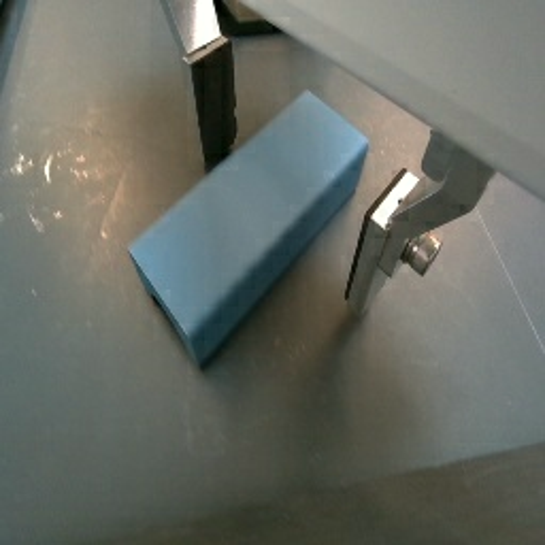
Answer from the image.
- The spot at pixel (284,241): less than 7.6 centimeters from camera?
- no
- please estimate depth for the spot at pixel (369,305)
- 13 centimeters
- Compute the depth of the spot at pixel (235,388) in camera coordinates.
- 12 centimeters
